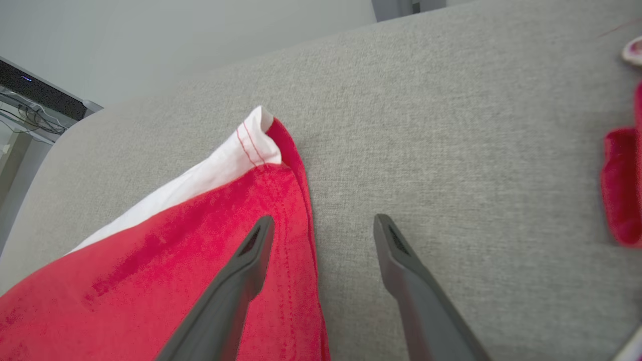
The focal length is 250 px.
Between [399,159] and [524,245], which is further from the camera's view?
[399,159]

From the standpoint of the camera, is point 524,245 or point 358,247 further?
point 358,247

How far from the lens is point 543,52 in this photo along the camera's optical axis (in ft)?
0.401

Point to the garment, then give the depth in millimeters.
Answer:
(176, 250), 158 millimeters

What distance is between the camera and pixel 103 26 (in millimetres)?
520

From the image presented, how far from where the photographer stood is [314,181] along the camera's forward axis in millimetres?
148

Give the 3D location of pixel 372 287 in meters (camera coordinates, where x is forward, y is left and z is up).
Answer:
(0.114, -0.024, -0.040)

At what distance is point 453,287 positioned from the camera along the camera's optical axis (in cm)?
10.1

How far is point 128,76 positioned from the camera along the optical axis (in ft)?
2.150

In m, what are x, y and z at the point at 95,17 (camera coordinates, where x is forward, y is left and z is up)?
(0.501, 0.483, 0.390)

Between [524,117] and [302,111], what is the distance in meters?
0.128

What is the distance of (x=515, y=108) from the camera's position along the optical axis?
0.117m

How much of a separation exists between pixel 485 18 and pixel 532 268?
15.1cm

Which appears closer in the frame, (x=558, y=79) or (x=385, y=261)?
(x=385, y=261)

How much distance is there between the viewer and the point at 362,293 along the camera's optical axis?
0.375 feet

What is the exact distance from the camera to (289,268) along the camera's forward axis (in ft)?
0.415

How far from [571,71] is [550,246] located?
88 mm

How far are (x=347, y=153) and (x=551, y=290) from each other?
10.9 cm
